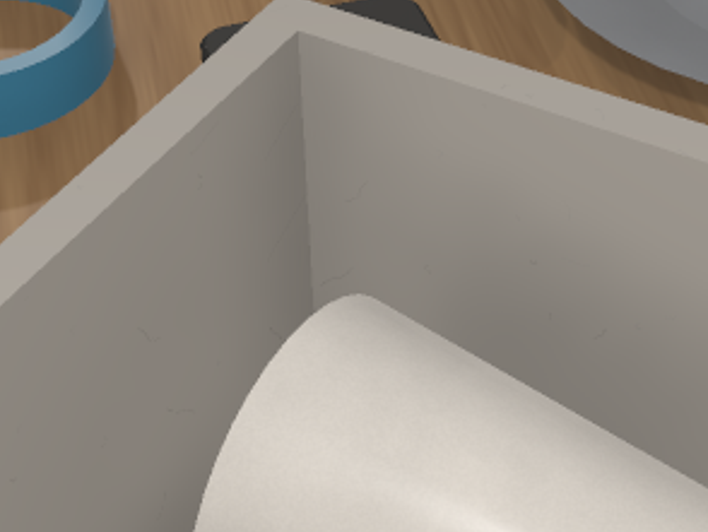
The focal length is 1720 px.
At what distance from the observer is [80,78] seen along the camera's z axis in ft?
1.864

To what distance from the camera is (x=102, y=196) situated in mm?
347

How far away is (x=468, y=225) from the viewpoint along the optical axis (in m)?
0.398

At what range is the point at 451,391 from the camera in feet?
1.161

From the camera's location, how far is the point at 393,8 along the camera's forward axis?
23.46 inches

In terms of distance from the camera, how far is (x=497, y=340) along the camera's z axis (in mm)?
416
